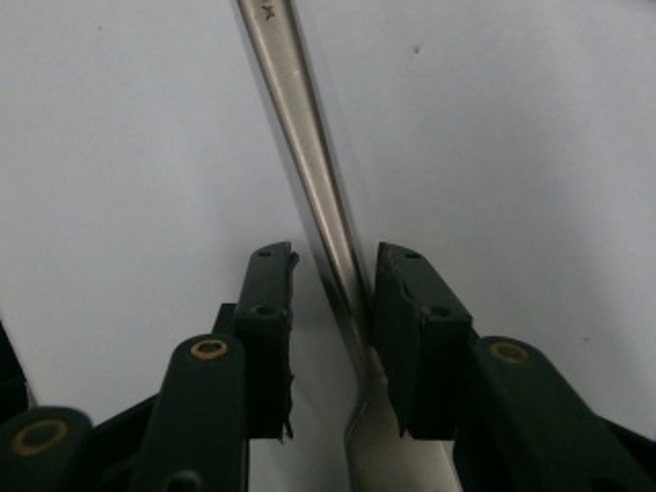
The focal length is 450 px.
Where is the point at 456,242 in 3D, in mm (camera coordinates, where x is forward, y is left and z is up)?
(112, -31, 1)

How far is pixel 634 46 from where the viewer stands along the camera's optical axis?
0.115 meters

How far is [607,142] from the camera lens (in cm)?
11.6

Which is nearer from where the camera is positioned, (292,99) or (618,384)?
(292,99)

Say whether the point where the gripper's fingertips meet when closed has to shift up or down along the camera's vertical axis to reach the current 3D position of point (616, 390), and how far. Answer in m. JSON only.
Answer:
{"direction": "down", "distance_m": 0.028}

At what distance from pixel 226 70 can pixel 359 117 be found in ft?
0.111

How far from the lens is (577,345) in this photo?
117 mm

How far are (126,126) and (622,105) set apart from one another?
0.396 feet

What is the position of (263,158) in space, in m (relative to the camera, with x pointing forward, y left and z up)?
(0.104, 0.015, 0.020)

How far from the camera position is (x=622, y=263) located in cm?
11.7

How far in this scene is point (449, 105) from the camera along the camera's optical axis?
0.111m

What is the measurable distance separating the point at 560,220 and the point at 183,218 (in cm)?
9.3

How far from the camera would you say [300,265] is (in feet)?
0.322

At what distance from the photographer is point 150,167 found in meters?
0.103

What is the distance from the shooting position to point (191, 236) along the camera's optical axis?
105 mm

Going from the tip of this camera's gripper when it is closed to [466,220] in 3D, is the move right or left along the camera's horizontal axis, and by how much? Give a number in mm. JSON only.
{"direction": "right", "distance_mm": 35}

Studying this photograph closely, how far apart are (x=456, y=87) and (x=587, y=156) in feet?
0.121

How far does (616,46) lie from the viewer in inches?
4.52

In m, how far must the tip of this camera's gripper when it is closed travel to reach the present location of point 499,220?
0.046

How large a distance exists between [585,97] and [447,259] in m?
0.052

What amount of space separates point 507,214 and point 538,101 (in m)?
0.028

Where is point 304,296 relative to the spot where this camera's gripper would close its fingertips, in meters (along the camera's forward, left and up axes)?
(-0.013, 0.004, -0.003)

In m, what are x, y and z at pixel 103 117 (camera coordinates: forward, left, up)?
(0.101, 0.053, 0.030)
